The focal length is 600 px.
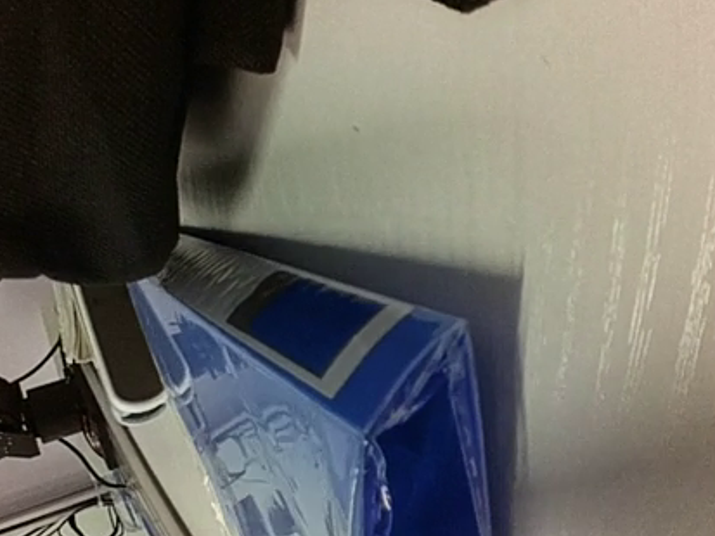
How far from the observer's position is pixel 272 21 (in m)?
0.101

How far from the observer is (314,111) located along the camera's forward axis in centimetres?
10.4

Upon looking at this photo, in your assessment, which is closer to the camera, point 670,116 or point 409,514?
point 670,116

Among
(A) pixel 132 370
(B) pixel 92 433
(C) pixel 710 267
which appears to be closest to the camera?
(C) pixel 710 267

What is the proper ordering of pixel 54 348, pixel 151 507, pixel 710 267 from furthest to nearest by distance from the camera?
pixel 54 348, pixel 151 507, pixel 710 267

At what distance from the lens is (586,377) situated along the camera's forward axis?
67 mm

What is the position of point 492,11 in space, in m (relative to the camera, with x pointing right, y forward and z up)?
(0.016, 0.066, 0.031)

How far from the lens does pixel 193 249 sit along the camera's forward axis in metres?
0.167

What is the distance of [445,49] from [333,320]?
0.159 ft

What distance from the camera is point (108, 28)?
0.082 m

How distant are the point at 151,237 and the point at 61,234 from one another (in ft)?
0.068

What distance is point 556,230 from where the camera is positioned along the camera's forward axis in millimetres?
66

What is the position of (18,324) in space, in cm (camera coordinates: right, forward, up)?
(-46.3, 72.2, -7.1)

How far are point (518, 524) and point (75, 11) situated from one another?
0.103m

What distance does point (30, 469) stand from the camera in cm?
76.5

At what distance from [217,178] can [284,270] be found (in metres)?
0.041

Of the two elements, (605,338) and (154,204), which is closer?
(605,338)

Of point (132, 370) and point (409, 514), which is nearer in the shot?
point (409, 514)

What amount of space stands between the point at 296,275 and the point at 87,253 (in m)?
0.048

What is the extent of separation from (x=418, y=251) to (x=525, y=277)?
0.068 ft

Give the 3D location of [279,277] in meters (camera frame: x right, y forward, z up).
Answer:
(-0.016, 0.124, -0.002)

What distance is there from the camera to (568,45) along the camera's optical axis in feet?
0.191

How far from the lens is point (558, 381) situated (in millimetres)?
70
